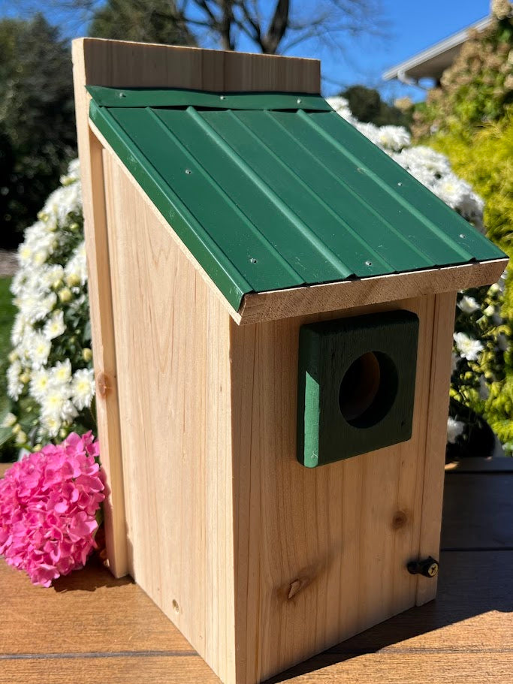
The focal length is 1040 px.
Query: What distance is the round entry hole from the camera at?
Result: 0.611 m
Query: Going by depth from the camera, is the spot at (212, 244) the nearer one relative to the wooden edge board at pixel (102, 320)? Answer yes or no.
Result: yes
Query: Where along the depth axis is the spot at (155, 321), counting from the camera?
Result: 0.597 m
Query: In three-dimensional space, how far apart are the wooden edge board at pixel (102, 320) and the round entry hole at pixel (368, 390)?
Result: 0.169 m
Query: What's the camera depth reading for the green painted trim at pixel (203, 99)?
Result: 0.615 m
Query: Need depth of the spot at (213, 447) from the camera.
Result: 0.562 m
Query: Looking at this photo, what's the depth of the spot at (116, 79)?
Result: 0.599 m
